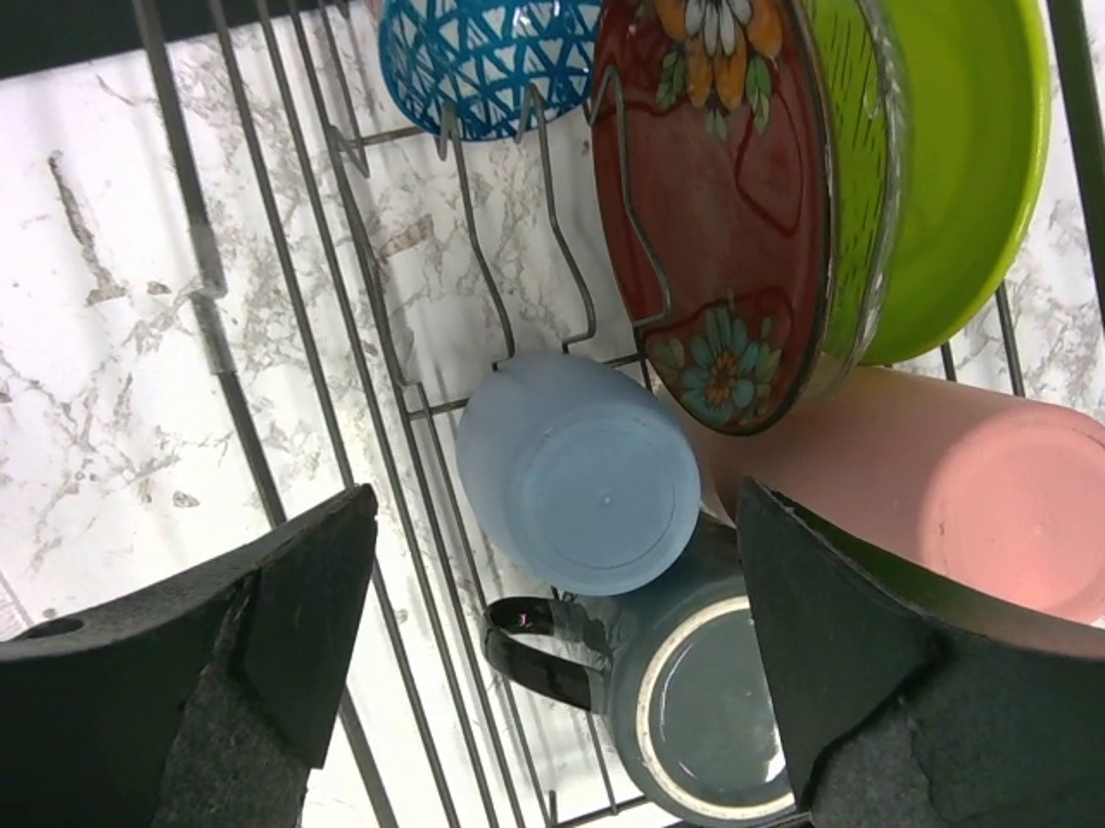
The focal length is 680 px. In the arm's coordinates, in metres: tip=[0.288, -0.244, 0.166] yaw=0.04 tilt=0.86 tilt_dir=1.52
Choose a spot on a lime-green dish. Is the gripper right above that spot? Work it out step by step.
Lime-green dish: pixel (976, 52)
Going straight down, the gripper lands at: (545, 486)
Offset right in the picture ≈ 0.108 m
Offset up in the picture ≈ 0.109 m
Picture right, in the arm's axes = (cos(yaw), sin(yaw)) = (cos(0.04), sin(0.04)) = (0.999, 0.040)
Picture up, in the arm's axes = (-sin(yaw), cos(yaw)) = (-0.040, 0.999)
Move = offset right × picture right + offset up × picture up = 0.108 × (0.999, 0.040) + 0.109 × (-0.040, 0.999) = (0.104, 0.113) m
Goal = tip + move = (0.288, -0.244) + (0.104, 0.113) = (0.392, -0.131) m
Distance to move = √(0.104² + 0.113²) = 0.154 m
Lined up (within 0.02 m)? 0.154 ≥ 0.02, so no
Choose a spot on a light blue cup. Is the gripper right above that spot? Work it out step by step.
Light blue cup: pixel (577, 466)
Going straight down, the gripper lands at: (545, 486)
Offset right in the picture ≈ 0.008 m
Offset up in the picture ≈ 0.005 m
Picture right, in the arm's axes = (cos(yaw), sin(yaw)) = (cos(0.04), sin(0.04)) = (0.999, 0.040)
Picture up, in the arm's axes = (-sin(yaw), cos(yaw)) = (-0.040, 0.999)
Move = offset right × picture right + offset up × picture up = 0.008 × (0.999, 0.040) + 0.005 × (-0.040, 0.999) = (0.008, 0.005) m
Goal = tip + move = (0.288, -0.244) + (0.008, 0.005) = (0.296, -0.239) m
Distance to move = √(0.008² + 0.005²) = 0.009 m
Lined up (within 0.02 m)? 0.009 < 0.02, so yes
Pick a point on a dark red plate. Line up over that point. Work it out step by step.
Dark red plate: pixel (727, 128)
Going straight down, the gripper lands at: (545, 486)
Offset right in the picture ≈ 0.055 m
Offset up in the picture ≈ 0.101 m
Picture right, in the arm's axes = (cos(yaw), sin(yaw)) = (cos(0.04), sin(0.04)) = (0.999, 0.040)
Picture up, in the arm's axes = (-sin(yaw), cos(yaw)) = (-0.040, 0.999)
Move = offset right × picture right + offset up × picture up = 0.055 × (0.999, 0.040) + 0.101 × (-0.040, 0.999) = (0.051, 0.103) m
Goal = tip + move = (0.288, -0.244) + (0.051, 0.103) = (0.339, -0.141) m
Distance to move = √(0.051² + 0.103²) = 0.115 m
Already lined up (within 0.02 m)? 0.115 ≥ 0.02, so no
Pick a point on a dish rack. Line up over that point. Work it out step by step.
Dish rack: pixel (505, 771)
Going straight down, the gripper lands at: (545, 486)
Offset right in the picture ≈ -0.009 m
Offset up in the picture ≈ -0.151 m
Picture right, in the arm's axes = (cos(yaw), sin(yaw)) = (cos(0.04), sin(0.04)) = (0.999, 0.040)
Picture up, in the arm's axes = (-sin(yaw), cos(yaw)) = (-0.040, 0.999)
Move = offset right × picture right + offset up × picture up = -0.009 × (0.999, 0.040) + (-0.151) × (-0.040, 0.999) = (-0.003, -0.151) m
Goal = tip + move = (0.288, -0.244) + (-0.003, -0.151) = (0.285, -0.395) m
Distance to move = √((-0.003)² + (-0.151)²) = 0.151 m
Already lined up (within 0.02 m)? 0.151 ≥ 0.02, so no
